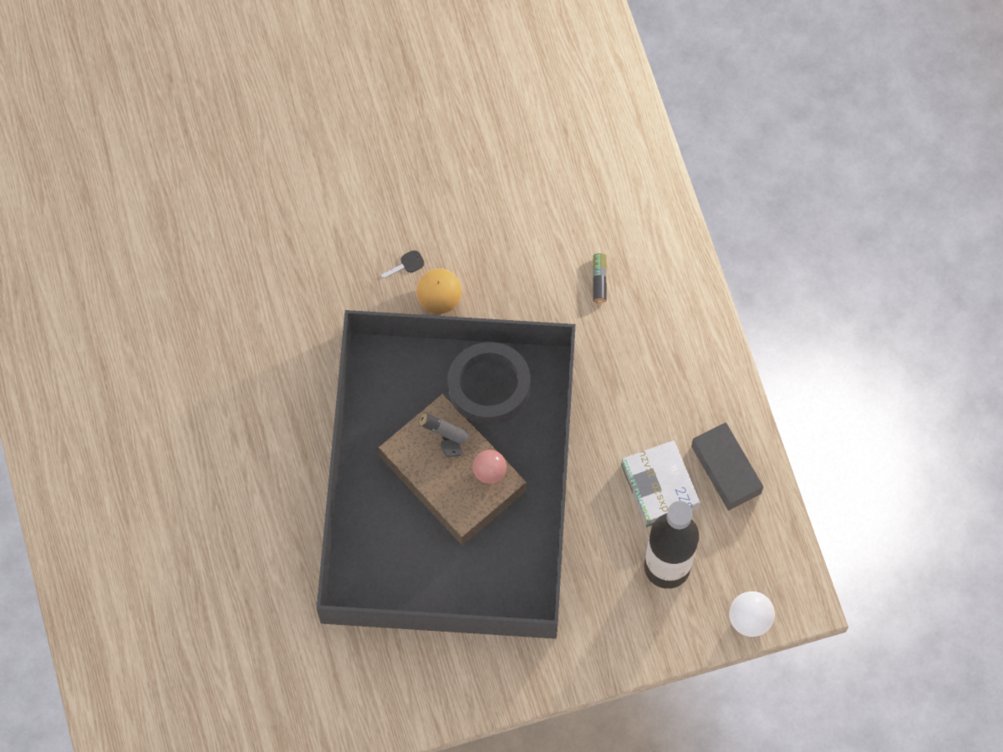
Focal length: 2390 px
**Question:** Is distance camera to the battery located at (x=599, y=277) smaller than 2 meters?
**Answer:** No

**Question:** Give the depth of the box located at (x=659, y=480) relative to the camera. Give it in m. A rough figure will do. Number only.
**Answer:** 3.1

**Question:** How big is the depth gap between pixel (x=857, y=555) and the ball located at (x=751, y=613), in m? A rough figure will do. Number only.
**Answer:** 0.9

**Question:** How much distance separates the camera from pixel (x=435, y=420), in m? A rough figure will do. Number only.
**Answer:** 3.0

**Question:** Depth reading at pixel (x=733, y=456), in m? A rough figure will do. Number only.
**Answer:** 3.1

**Question:** Determine whether pixel (x=382, y=608) is positioned at a distance of less than 5 meters from the camera.
**Answer:** Yes

**Question:** Measure how far the ball located at (x=751, y=613) and pixel (x=733, y=456) are from each other. Give it in m. A rough figure will do. Number only.
**Answer:** 0.2

